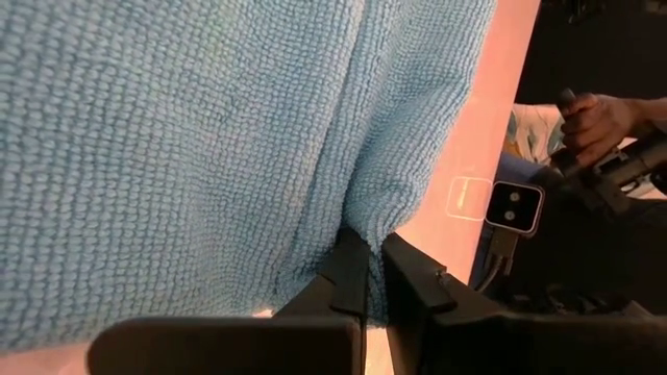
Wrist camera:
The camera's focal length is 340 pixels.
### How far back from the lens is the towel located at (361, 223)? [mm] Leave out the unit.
103

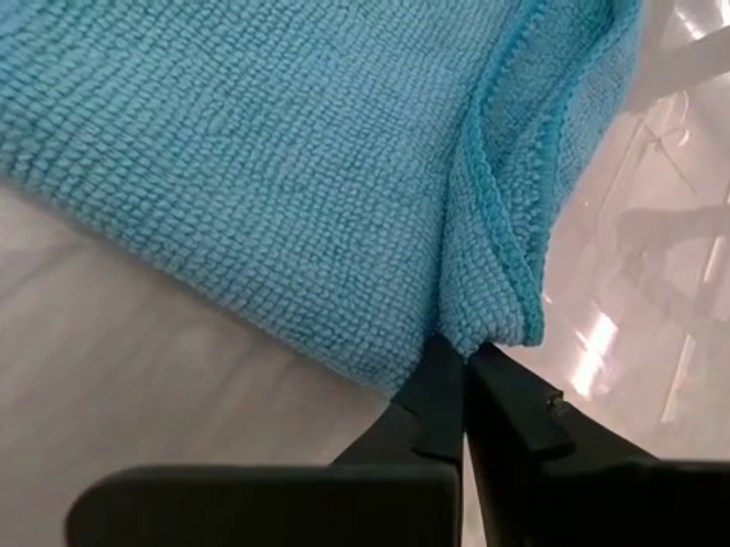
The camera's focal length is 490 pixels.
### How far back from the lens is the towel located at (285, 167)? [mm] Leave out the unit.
102

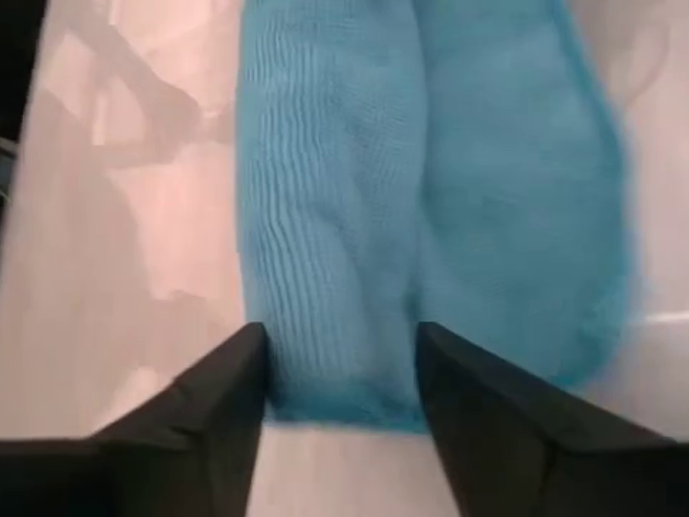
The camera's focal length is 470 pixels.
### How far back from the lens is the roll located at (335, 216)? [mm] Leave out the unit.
114

